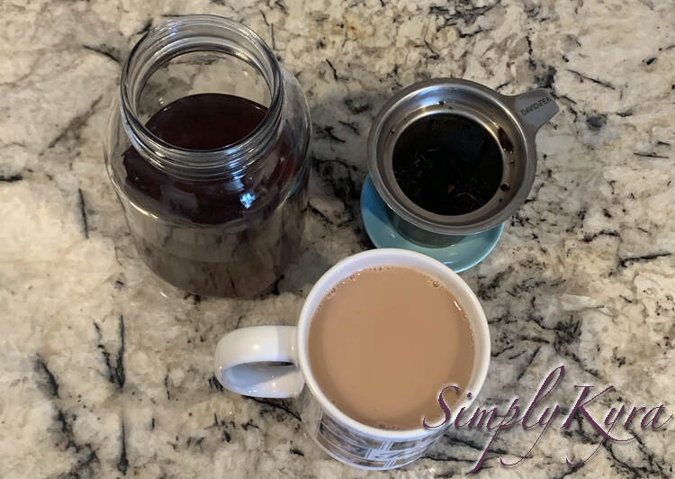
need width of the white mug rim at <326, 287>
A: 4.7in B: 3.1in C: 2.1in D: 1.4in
B
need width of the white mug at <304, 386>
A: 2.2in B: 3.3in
B
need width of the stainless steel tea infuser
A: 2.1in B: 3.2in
B
